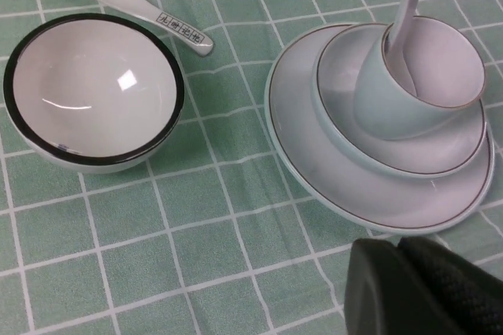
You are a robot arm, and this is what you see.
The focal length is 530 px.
**Quick check: the white bowl located at x=94, y=84 wider than 0.26 m?**
no

**how far away is the white bowl located at x=94, y=84 from the camera in this shot**
0.366 m

